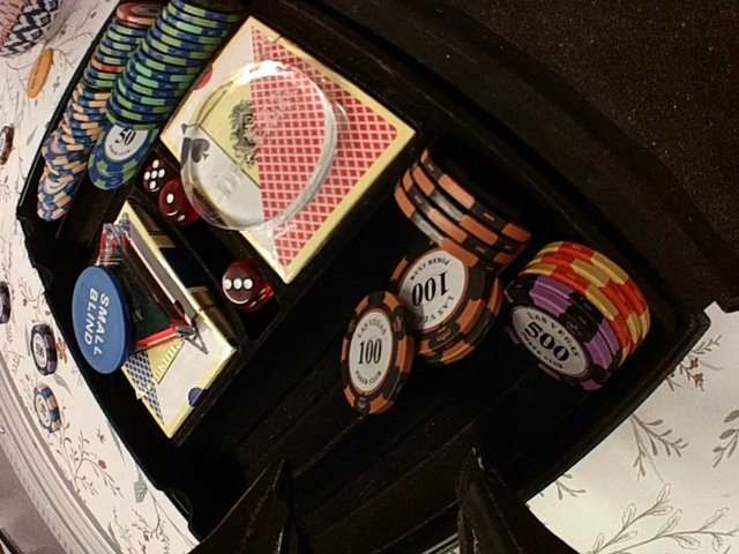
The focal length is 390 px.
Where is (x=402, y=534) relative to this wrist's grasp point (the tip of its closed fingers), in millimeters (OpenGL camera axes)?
(10, -42, -28)

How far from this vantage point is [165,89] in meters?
0.139

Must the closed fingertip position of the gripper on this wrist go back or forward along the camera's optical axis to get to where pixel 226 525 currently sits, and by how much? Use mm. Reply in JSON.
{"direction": "back", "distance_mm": 32}

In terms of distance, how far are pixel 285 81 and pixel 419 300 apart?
0.285 feet

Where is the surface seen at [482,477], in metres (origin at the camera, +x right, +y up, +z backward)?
(0.025, -0.045, -0.078)

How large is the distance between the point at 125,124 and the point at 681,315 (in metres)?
0.214

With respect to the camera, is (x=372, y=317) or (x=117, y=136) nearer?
(x=372, y=317)

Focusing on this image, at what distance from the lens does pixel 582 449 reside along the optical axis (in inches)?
3.65

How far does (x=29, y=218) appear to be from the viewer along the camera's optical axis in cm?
18.1

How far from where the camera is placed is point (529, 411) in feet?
0.380

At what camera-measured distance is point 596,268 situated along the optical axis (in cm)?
8.5

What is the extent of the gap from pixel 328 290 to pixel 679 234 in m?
0.109

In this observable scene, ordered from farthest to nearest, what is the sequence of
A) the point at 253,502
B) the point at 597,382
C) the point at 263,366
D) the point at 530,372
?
the point at 263,366 > the point at 530,372 > the point at 597,382 > the point at 253,502

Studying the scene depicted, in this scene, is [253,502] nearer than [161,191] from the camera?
Yes

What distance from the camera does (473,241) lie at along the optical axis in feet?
0.302

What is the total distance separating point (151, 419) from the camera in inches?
6.06

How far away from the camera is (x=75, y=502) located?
237 mm

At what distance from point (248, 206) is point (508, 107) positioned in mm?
88

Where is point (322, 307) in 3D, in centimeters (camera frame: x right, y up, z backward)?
(-1.7, -1.2, -13.7)

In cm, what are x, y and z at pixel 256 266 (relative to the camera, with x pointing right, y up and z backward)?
(-4.2, 0.3, -13.9)

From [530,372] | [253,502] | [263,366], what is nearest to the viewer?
[253,502]

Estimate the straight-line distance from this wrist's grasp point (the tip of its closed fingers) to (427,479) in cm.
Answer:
4.6

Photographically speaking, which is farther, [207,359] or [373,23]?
[207,359]

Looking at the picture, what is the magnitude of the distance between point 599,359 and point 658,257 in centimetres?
3.0

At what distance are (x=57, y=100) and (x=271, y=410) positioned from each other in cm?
29.6

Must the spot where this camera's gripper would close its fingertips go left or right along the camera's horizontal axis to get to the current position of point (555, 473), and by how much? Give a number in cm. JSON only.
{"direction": "right", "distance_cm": 5.2}

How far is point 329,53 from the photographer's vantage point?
0.121 m
